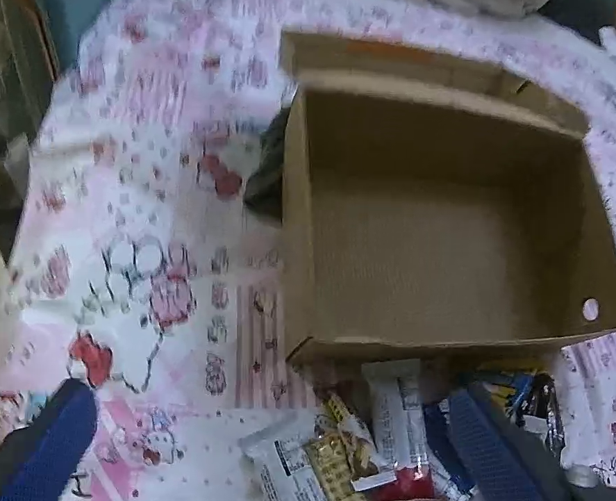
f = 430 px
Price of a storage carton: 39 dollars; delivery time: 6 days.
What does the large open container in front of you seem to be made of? It seems to be made of cardboard.
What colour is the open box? Brown
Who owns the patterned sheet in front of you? I can't tell from the photo who owns the sheet.
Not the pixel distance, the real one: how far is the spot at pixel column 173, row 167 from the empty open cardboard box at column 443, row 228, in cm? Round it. 27
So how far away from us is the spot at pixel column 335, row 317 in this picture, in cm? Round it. 33
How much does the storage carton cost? 39 dollars
